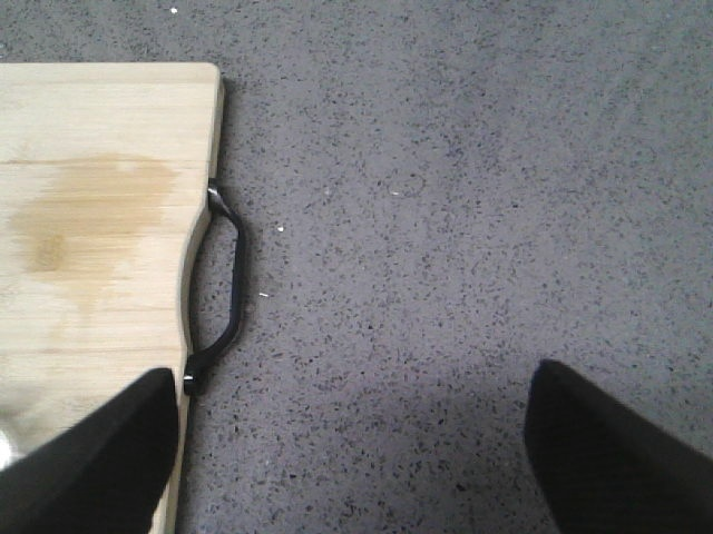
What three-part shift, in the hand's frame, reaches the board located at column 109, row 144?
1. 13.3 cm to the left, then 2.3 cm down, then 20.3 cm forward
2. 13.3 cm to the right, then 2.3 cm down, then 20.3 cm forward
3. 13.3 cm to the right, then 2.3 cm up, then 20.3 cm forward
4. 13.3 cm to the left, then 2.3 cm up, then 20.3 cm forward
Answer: 4. 13.3 cm to the left, then 2.3 cm up, then 20.3 cm forward
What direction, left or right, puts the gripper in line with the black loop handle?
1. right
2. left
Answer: 2. left
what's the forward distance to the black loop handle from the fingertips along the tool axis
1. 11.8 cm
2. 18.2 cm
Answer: 1. 11.8 cm
